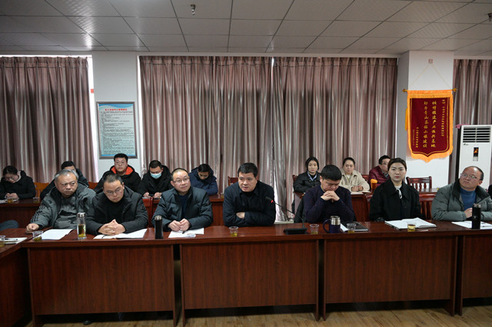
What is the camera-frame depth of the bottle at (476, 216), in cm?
282.6
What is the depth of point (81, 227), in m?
2.66
